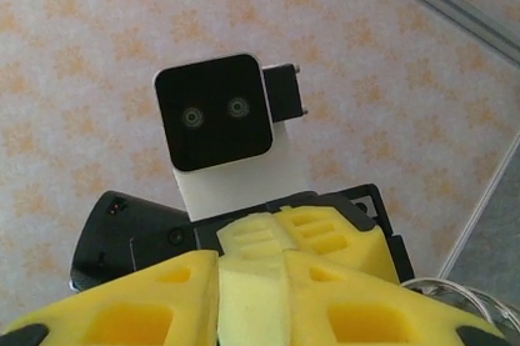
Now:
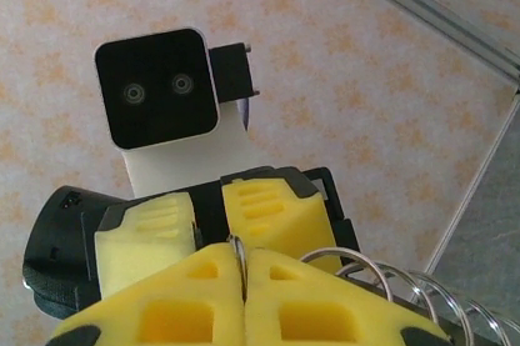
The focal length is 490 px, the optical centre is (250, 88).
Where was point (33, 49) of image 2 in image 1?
[53, 41]
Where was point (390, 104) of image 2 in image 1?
[410, 99]
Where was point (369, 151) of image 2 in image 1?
[388, 147]
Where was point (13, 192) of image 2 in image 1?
[34, 184]
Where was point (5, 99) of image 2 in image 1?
[26, 91]
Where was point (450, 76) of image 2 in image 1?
[471, 72]
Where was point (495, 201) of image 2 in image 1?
[516, 199]
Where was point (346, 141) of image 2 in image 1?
[365, 136]
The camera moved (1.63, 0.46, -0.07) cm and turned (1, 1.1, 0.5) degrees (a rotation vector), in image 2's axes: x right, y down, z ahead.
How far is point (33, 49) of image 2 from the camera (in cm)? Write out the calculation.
In image 1: (53, 41)
Lens distortion: small
Corrected for the turn = (53, 41) rotated by (-1, -1.1, -0.5) degrees = (42, 51)
Parallax in x = 42 - 33 = 9 px, too small to triangulate
Depth: about 75.3 cm
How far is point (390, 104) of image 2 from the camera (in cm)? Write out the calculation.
In image 1: (410, 99)
Lens distortion: small
Corrected for the turn = (410, 99) rotated by (-1, -1.1, -0.5) degrees = (400, 106)
Parallax in x = 400 - 390 = 10 px
Pixels from centre = 400 - 250 = 150 px
Depth = (focal length * move right - pixels from centre * move ahead) / parallax = (490 * 1.63 - 150 * (-0.07)) / 10 = (798.7 - (-10.5)) / 10 = 809.2 / 10 = 80.9 cm
